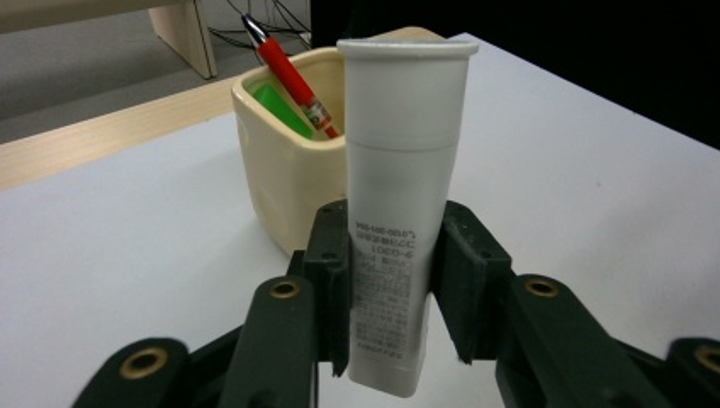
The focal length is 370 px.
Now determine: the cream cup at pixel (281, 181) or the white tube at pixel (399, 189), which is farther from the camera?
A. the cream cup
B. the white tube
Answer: A
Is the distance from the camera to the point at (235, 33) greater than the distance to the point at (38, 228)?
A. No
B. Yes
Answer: B
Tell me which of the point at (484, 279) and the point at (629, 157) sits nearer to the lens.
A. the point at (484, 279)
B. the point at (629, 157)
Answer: A
